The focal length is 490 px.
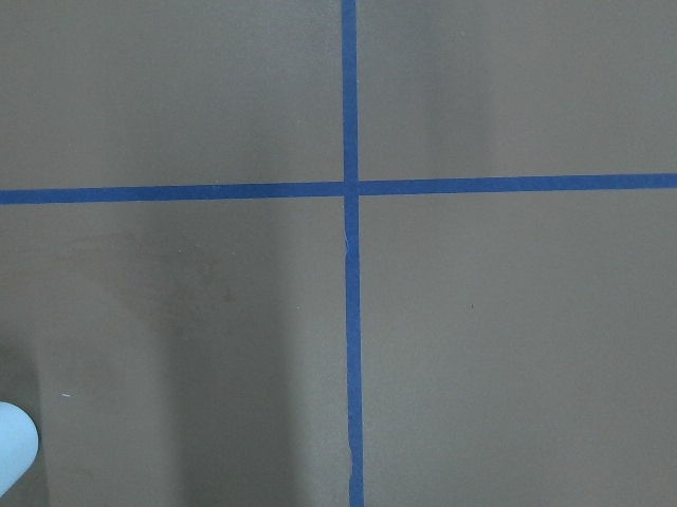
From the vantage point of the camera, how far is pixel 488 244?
1.112ft

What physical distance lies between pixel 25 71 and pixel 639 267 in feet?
1.471

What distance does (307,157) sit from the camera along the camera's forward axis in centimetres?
33.8

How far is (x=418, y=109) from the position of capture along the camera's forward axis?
33.5 cm

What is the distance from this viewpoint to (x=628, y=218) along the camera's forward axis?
0.336 metres

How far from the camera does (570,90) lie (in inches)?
13.06

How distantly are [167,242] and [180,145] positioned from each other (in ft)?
0.225

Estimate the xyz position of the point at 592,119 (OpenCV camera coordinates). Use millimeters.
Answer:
(173, -90, 333)

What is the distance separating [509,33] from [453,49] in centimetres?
3.9

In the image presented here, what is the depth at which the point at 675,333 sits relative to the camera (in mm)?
340

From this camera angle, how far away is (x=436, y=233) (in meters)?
0.339

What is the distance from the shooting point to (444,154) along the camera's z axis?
33.6 cm

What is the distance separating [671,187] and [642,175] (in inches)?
0.84

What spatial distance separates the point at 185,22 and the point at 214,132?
0.077 metres

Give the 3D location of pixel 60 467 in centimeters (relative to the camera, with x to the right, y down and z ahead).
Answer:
(-20.3, 15.8, 35.4)

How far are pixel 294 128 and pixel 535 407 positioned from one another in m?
0.259

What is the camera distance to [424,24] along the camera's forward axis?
0.331m

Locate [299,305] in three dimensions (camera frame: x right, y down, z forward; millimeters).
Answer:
(-27, 38, 344)
